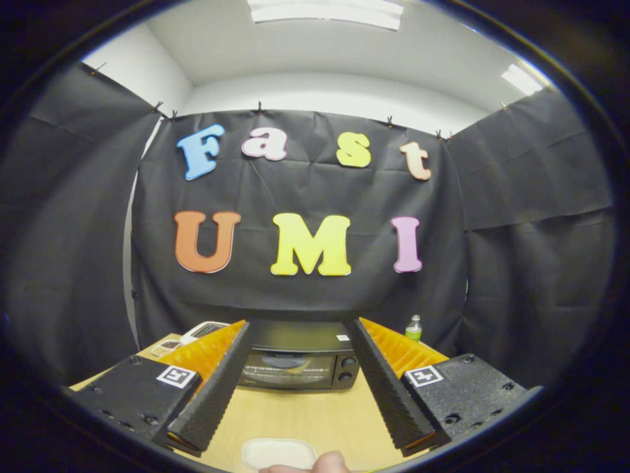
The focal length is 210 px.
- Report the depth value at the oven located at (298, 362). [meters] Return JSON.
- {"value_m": 0.434}
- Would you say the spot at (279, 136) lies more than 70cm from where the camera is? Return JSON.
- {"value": true}
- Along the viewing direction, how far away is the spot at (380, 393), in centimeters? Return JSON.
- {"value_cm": 7.2}
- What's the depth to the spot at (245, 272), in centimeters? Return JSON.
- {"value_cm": 86.0}
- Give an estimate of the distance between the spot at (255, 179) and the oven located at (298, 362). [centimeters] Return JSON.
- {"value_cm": 89.5}
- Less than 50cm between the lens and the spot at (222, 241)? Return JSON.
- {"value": false}
